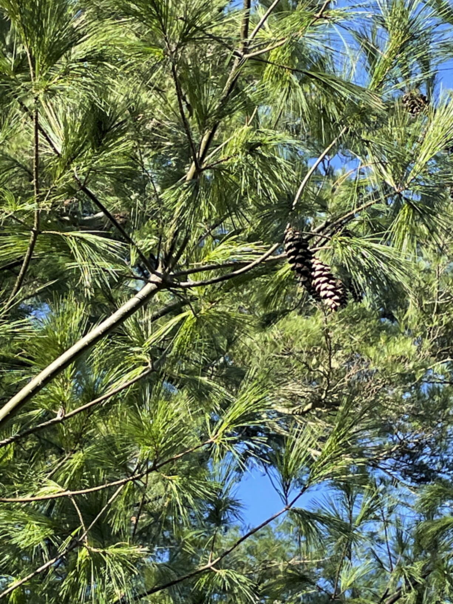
**Please compute the straight-line distance between the spot at pixel column 139, row 354 and the small dried cone @ column 300, row 259.
A: 1.3 ft B: 2.1 ft C: 3.6 ft D: 0.8 ft**
A: 1.3 ft

**Tell me if the hanging pine cone @ column 313, row 272 is beyond 3 ft from the camera.
A: No B: Yes**
B: Yes

**What distance separates the hanging pine cone @ column 313, row 272 from the spot at pixel column 278, row 213?
A: 0.8 ft B: 1.5 ft C: 0.5 ft D: 2.6 ft**
C: 0.5 ft

